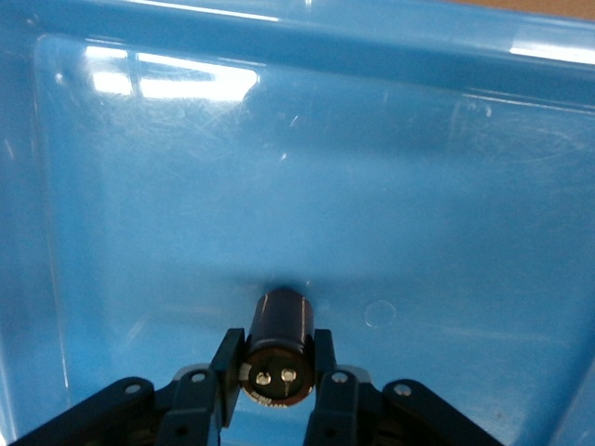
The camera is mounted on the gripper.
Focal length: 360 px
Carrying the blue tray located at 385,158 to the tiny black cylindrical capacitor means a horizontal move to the left in the frame.
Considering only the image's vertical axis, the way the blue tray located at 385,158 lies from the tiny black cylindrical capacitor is up.
